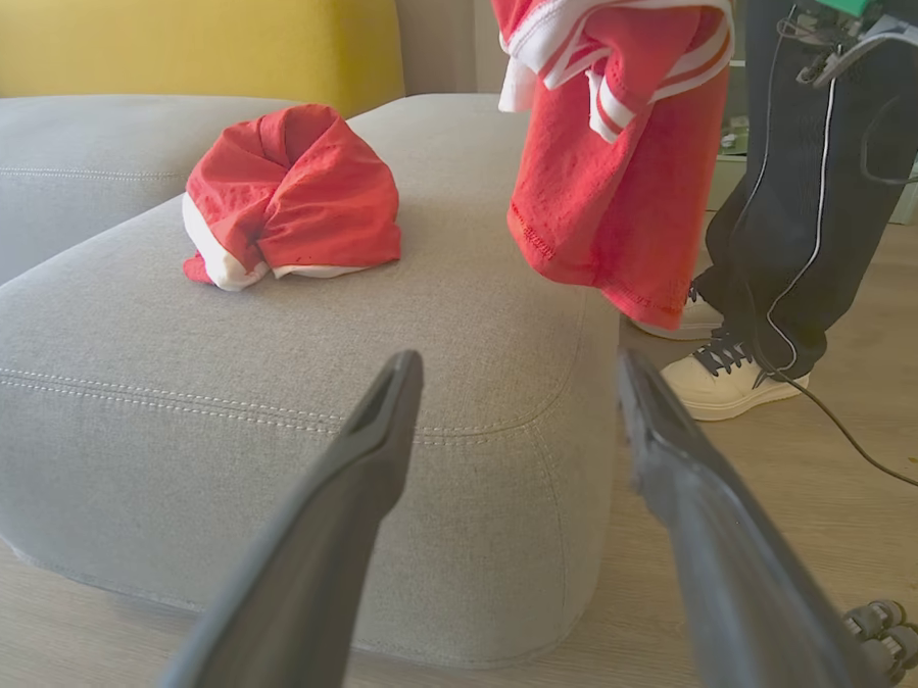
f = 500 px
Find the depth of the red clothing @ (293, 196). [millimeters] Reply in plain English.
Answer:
In camera coordinates, the red clothing @ (293, 196) has a depth of 389 mm.
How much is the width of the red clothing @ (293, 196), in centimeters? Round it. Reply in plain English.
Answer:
The true width of the red clothing @ (293, 196) is 17 cm.
